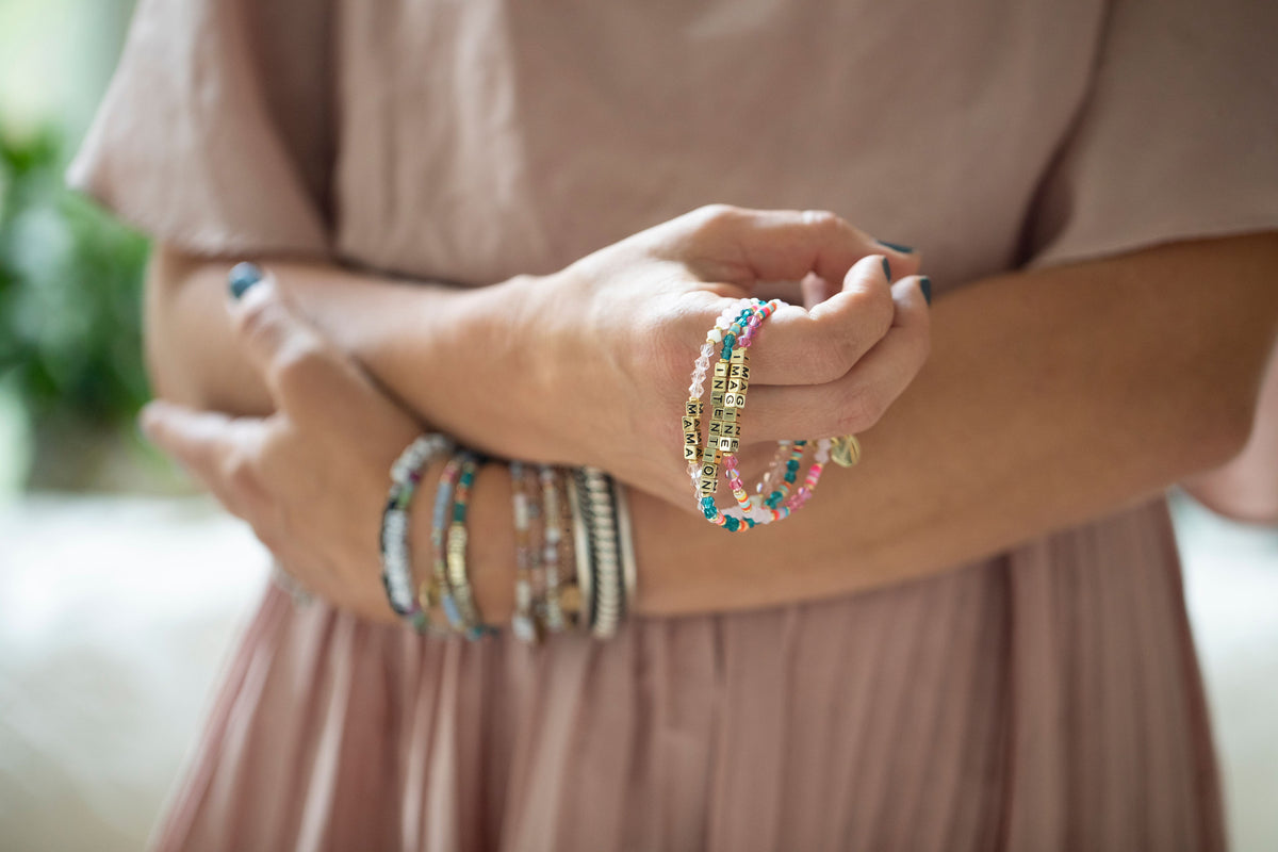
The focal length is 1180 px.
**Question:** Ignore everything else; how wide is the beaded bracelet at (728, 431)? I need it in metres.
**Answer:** Best guess: 0.072 metres.

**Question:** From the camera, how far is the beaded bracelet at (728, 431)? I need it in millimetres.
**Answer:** That's 396 millimetres.

